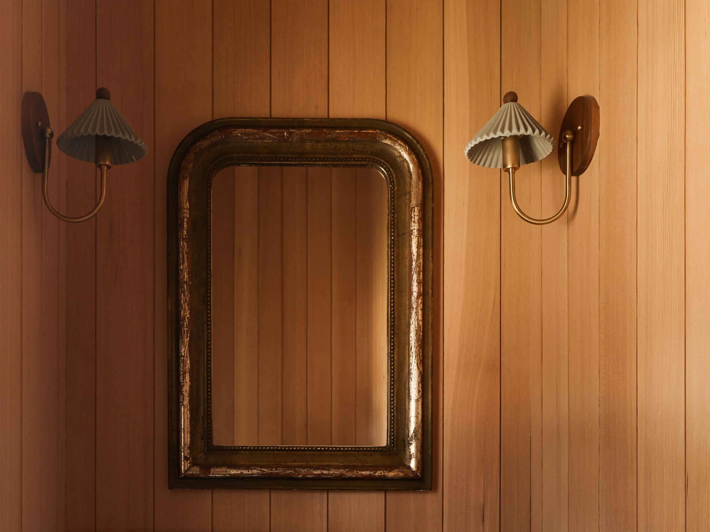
The camera is separated from the arched top mirror at (299,307) by 6 ft.
The distance of the spot at (118,343) from the arched top mirror at (299,307) is about 1 ft.
The picture puts the mirror glass at (299,307) at a depth of 6 ft.
Looking through the camera, the gilded mirror frame at (401,307) is about 6 ft away.
